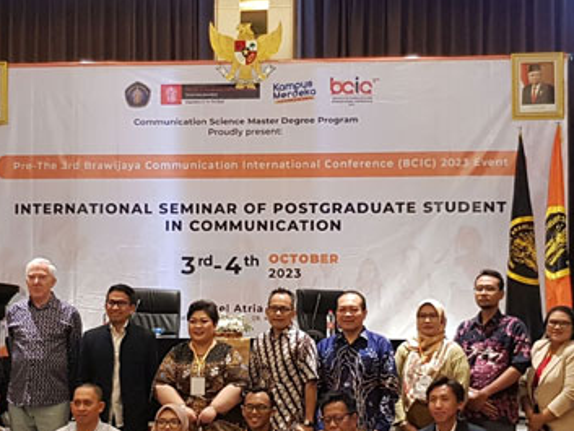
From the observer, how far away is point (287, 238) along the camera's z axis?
6.32 m

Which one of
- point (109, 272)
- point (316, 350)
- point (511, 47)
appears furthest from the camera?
point (511, 47)

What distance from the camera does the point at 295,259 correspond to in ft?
20.7

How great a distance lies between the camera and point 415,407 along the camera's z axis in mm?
4375

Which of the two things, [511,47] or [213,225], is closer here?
[213,225]

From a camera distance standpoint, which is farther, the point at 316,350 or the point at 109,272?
the point at 109,272

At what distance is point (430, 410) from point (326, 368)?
48 centimetres

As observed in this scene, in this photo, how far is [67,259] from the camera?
20.7ft

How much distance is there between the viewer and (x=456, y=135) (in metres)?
6.35

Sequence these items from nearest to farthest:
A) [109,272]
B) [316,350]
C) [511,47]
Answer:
[316,350]
[109,272]
[511,47]

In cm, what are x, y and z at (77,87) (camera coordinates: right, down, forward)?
(-120, -74, 640)

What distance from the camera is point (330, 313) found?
5581 mm

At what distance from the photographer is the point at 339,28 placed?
7.97 metres

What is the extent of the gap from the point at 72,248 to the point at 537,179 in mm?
2618

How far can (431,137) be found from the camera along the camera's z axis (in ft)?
20.8

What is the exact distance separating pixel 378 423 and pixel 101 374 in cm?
112

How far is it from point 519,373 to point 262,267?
2.16 meters

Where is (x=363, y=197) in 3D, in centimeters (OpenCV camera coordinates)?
(42, -10, 634)

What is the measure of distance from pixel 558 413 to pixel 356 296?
92cm

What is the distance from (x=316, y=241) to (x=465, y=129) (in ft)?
3.37

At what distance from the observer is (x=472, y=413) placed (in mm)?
4441

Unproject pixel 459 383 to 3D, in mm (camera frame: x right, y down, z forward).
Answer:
(657, 642, 4322)
